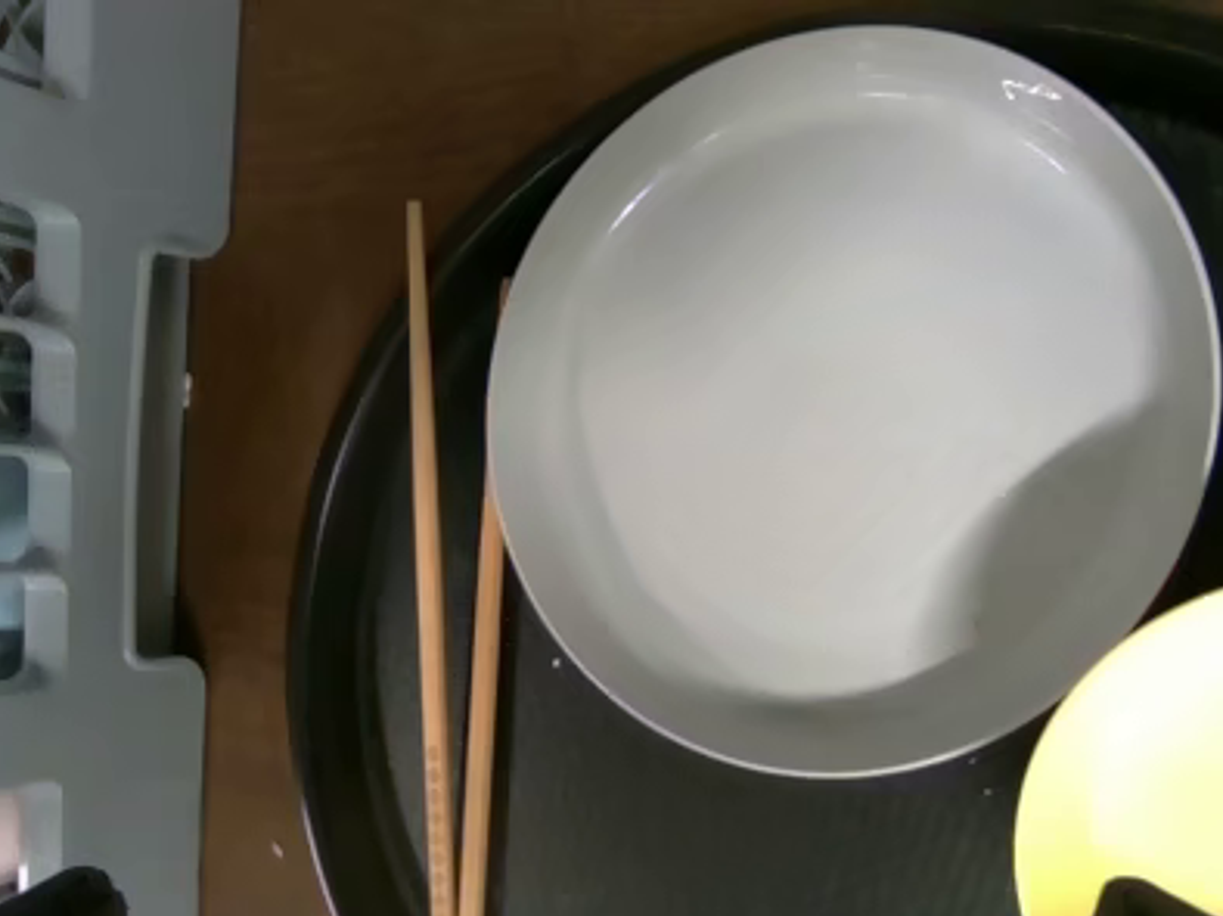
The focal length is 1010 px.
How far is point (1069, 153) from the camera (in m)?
0.231
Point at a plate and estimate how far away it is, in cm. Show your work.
Location: (861, 358)
Edges: (491, 402), (1218, 402)
Apparent size = 1218 - 491 = 727 px
Actual size ~ 18.5 cm
Depth = focal length * actual size / apparent size = 1010 * 18.5 / 727 = 25.7 cm
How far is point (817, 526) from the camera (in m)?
0.274
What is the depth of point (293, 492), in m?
0.368
